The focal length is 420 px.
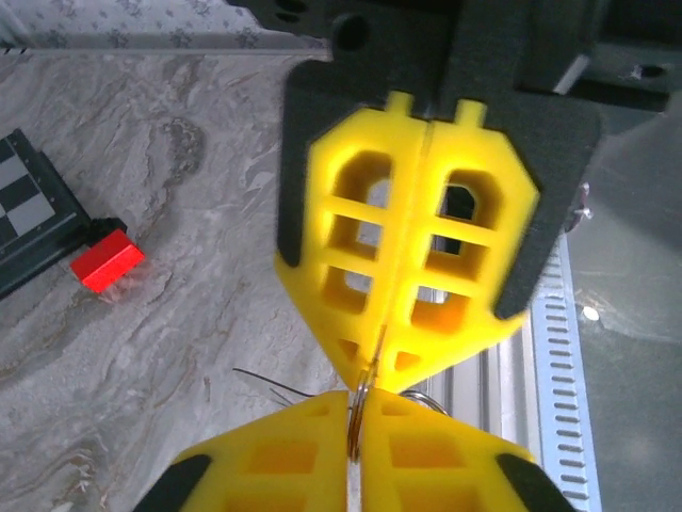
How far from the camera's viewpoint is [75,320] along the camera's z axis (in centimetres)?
42.0

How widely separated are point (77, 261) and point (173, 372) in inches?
6.09

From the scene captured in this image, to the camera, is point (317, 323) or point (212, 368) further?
point (212, 368)

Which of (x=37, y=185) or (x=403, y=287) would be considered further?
(x=37, y=185)

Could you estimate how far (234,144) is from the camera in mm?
518

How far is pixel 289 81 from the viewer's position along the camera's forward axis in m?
0.071

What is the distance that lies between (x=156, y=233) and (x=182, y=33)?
1.350 feet

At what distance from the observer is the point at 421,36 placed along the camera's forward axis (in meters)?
0.066

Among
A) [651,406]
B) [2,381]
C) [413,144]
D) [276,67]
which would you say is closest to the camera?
[413,144]

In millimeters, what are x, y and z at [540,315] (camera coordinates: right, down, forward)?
(179, 54, 383)

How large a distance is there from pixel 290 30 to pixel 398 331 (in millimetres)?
74

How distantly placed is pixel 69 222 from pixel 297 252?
1.493 ft

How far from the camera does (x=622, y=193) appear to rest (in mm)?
436

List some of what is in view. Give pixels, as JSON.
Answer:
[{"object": "thin wire keyring", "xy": [358, 400]}]

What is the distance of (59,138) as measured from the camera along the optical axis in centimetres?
55.3

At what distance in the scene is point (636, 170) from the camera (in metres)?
0.448

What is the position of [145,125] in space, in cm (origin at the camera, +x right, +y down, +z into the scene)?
(-26.6, -17.4, 55.0)

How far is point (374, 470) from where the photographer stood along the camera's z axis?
6.0 centimetres
